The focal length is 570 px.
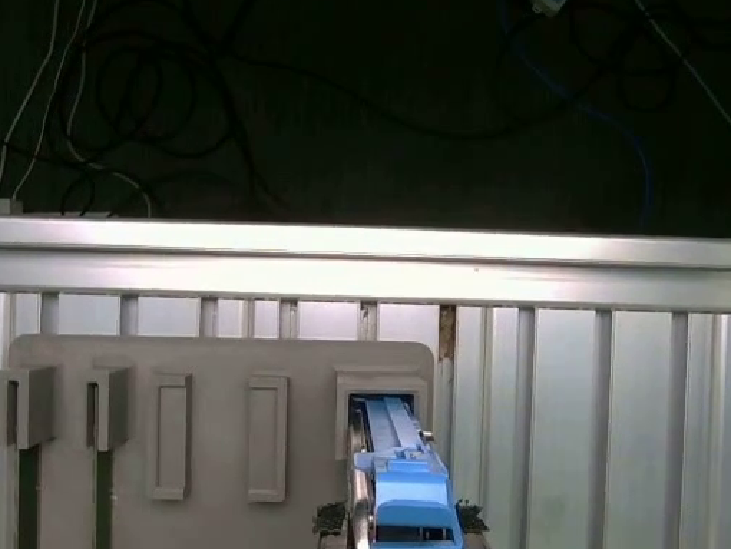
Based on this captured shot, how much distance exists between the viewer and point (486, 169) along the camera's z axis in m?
1.139

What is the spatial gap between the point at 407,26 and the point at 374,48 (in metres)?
0.078

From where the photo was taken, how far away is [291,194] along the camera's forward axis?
112.2cm

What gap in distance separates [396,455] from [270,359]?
0.409 feet

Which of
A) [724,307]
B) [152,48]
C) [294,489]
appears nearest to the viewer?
[294,489]

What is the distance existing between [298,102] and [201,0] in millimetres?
278

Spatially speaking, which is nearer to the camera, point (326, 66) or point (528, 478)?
point (528, 478)

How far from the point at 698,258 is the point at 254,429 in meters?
0.238

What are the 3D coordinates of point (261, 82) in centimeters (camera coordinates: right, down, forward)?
(-20.4, -37.7, 112.9)

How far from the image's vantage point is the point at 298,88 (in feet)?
3.707

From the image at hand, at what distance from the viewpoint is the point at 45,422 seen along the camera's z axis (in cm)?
25.6

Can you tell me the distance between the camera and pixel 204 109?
112.6 cm

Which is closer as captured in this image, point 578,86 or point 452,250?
point 452,250

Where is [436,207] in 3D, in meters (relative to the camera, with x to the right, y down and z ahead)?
(0.140, -0.132, 1.133)

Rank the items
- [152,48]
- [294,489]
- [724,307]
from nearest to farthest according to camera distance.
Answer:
[294,489] < [724,307] < [152,48]

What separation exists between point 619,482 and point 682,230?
1.023 m

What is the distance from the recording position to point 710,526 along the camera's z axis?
285 millimetres

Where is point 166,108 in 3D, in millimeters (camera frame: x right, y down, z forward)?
(-392, -327, 1126)

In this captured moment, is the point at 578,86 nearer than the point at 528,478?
No

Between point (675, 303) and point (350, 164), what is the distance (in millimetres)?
890

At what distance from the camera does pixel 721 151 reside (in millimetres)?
1156

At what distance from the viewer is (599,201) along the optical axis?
1.146 meters

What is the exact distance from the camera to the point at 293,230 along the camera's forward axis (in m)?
0.284
